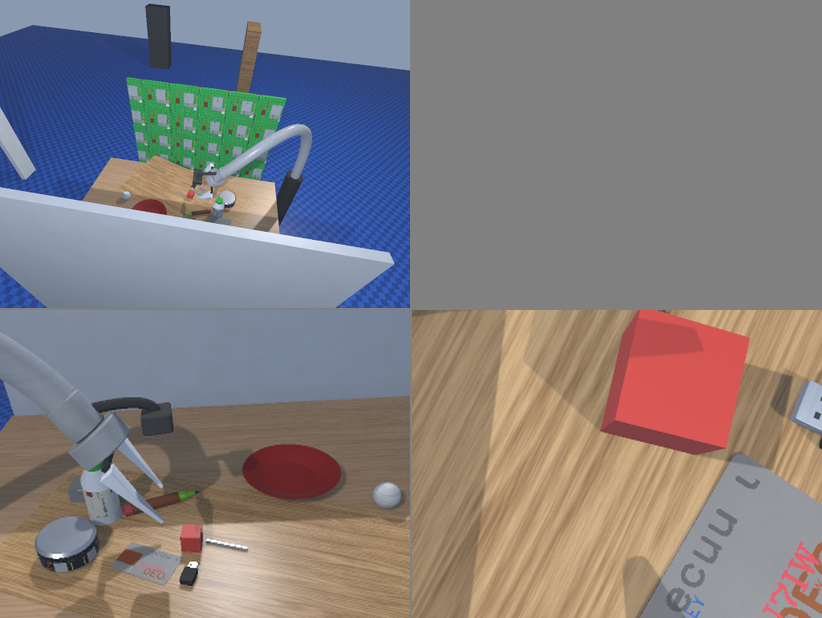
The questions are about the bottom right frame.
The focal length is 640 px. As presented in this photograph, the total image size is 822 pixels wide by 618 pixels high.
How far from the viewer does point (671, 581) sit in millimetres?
176

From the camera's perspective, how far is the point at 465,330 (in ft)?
0.563

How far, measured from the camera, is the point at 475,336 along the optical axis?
0.564ft

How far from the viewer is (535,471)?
17.3 centimetres

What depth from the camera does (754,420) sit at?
0.599ft

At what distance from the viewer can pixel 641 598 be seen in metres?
0.175
